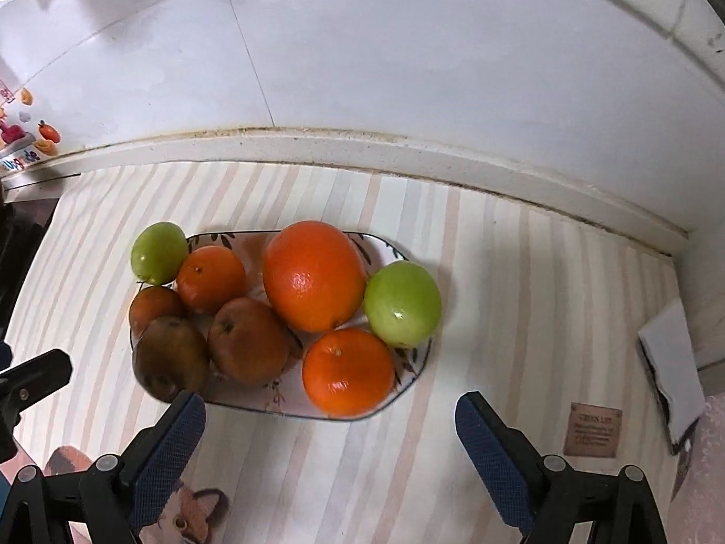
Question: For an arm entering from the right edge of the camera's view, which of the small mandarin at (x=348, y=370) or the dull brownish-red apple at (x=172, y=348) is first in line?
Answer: The small mandarin

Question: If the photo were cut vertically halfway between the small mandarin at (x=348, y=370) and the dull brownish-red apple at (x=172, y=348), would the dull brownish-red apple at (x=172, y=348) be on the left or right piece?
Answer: Left

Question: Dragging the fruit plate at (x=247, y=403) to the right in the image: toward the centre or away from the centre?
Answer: Toward the centre

